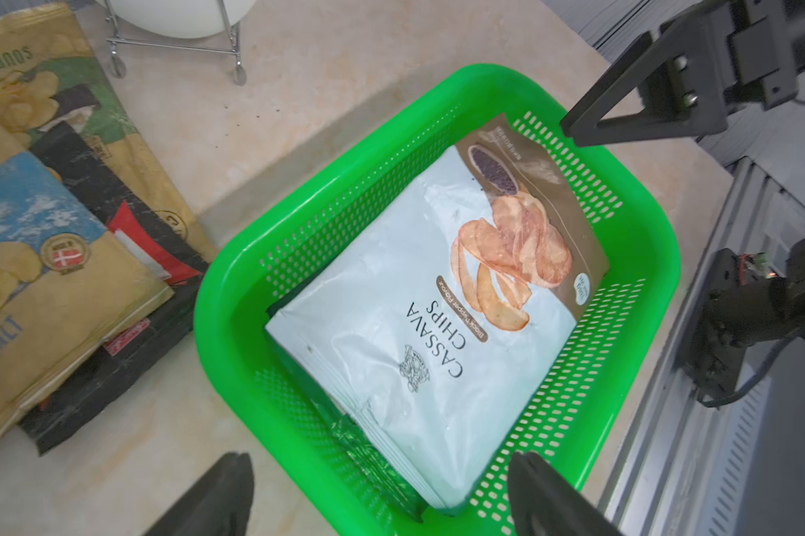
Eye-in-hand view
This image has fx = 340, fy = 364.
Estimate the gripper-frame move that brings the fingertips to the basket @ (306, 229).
Left 46 millimeters / up 0 millimeters / forward 170 millimeters.

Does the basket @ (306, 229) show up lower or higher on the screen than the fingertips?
Higher.

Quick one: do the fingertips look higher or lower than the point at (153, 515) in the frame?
Higher.

